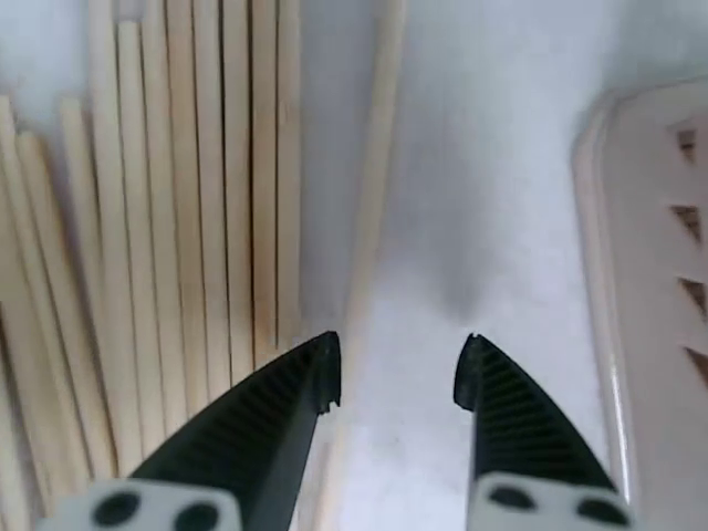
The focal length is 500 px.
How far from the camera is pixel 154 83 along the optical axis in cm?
12.0

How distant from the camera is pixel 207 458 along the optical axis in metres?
0.086

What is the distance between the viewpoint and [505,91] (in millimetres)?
130

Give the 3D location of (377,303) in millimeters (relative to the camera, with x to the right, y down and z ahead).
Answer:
(4, 11, 140)

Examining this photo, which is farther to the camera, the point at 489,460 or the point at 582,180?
the point at 582,180

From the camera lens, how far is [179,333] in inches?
5.27

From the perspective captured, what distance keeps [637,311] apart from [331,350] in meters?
0.084

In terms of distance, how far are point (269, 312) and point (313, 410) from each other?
3.2 centimetres

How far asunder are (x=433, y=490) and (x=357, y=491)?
0.076ft

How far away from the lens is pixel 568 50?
13.0 cm

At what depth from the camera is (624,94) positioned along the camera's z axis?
0.134 meters

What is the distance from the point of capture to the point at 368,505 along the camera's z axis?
5.99 inches

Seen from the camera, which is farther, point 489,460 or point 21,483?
point 21,483

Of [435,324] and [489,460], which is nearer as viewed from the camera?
[489,460]

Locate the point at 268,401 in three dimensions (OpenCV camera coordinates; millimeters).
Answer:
(-20, 28, 103)

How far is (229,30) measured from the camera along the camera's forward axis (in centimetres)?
11.9

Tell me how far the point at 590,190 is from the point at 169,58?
0.374ft

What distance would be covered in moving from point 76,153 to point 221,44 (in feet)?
0.143

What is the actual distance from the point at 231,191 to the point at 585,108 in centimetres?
9.6

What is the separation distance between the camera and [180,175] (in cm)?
12.6

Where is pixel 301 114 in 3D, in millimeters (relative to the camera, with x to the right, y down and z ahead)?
(-16, -38, 127)
